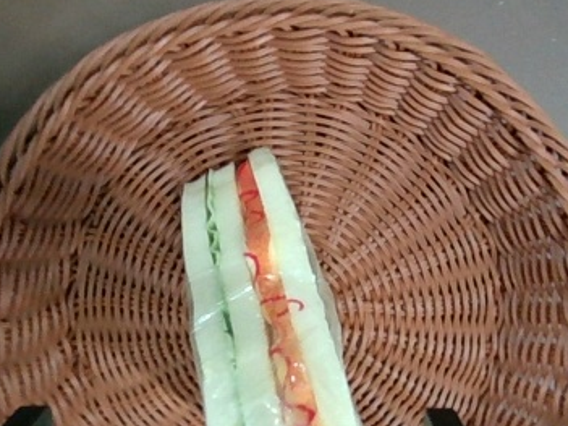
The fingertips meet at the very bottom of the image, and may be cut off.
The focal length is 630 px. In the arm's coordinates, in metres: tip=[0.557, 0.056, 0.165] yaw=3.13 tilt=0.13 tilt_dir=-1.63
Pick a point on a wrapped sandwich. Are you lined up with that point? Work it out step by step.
Wrapped sandwich: pixel (261, 344)
Where the gripper would land: (252, 359)
Error right in the picture: about 0.003 m
Error up in the picture: about 0.004 m
Picture right, in the arm's axes = (cos(yaw), sin(yaw)) = (cos(3.13), sin(3.13)) = (-1.000, 0.012)
Picture up, in the arm's axes = (-sin(yaw), cos(yaw)) = (-0.012, -1.000)
Move = error right * picture right + error up * picture up = 0.003 * (-1.000, 0.012) + 0.004 * (-0.012, -1.000) = (-0.003, -0.004) m
Target = tip + move = (0.557, 0.056) + (-0.003, -0.004) = (0.554, 0.052) m
Distance to move = sqrt((-0.003)^2 + (-0.004)^2) = 0.005 m
Lined up (within 0.02 m)? 0.005 < 0.02, so yes
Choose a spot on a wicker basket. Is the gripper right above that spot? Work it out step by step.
Wicker basket: pixel (497, 175)
Where the gripper would land: (252, 359)
Error right in the picture: about 0.111 m
Error up in the picture: about 0.066 m
Picture right, in the arm's axes = (cos(yaw), sin(yaw)) = (cos(3.13), sin(3.13)) = (-1.000, 0.012)
Picture up, in the arm's axes = (-sin(yaw), cos(yaw)) = (-0.012, -1.000)
Move = error right * picture right + error up * picture up = 0.111 * (-1.000, 0.012) + 0.066 * (-0.012, -1.000) = (-0.112, -0.065) m
Target = tip + move = (0.557, 0.056) + (-0.112, -0.065) = (0.445, -0.009) m
Distance to move = sqrt((-0.112)^2 + (-0.065)^2) = 0.129 m
Lined up (within 0.02 m)? 0.129 >= 0.02, so no
